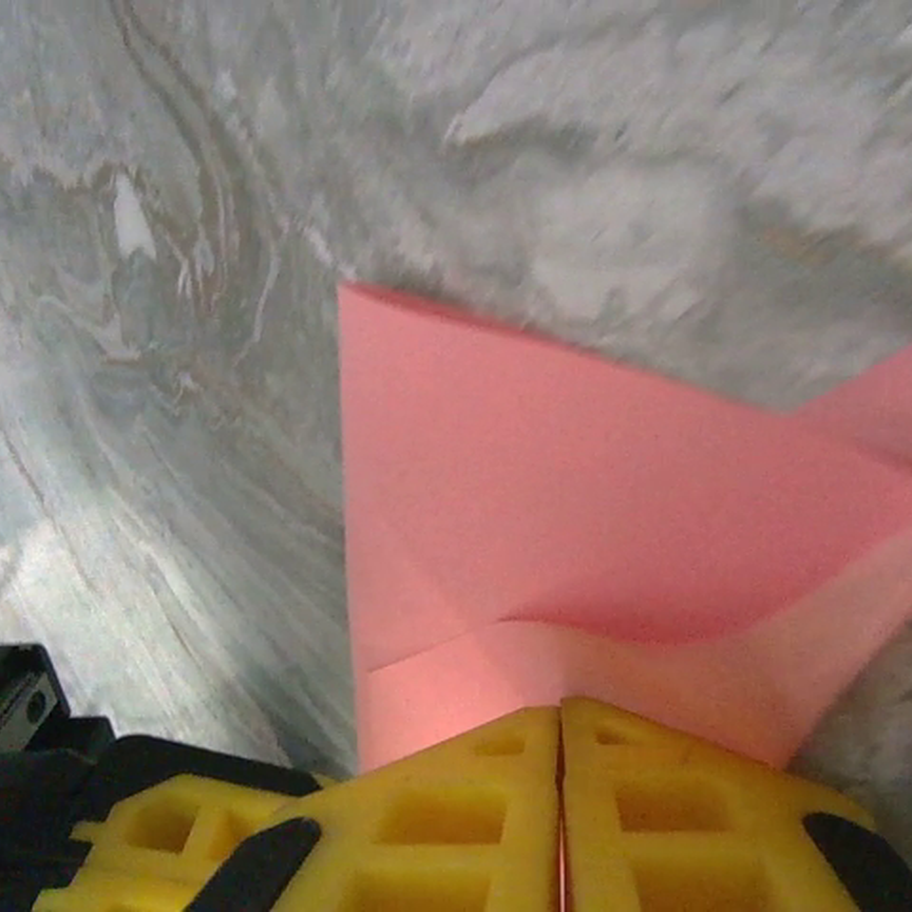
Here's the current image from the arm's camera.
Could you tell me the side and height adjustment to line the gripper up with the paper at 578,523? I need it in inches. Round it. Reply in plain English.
To point right at the paper at 578,523, I need to shift 0 inches right and 1 inch up.
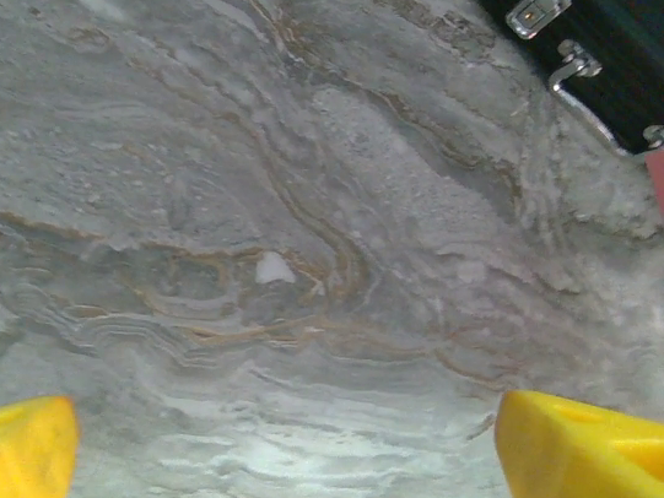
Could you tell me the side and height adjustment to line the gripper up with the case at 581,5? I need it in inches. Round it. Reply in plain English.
To point right at the case at 581,5, I need to shift 8 inches right and 3 inches up.
